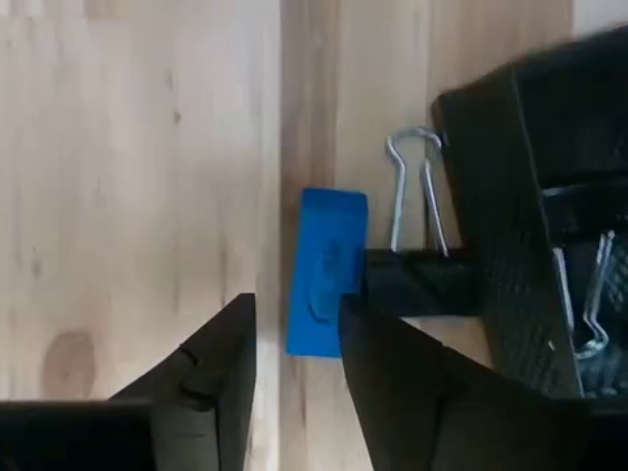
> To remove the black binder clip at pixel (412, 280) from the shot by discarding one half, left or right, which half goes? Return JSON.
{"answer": "right"}
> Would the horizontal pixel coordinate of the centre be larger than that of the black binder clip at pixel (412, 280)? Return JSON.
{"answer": "no"}
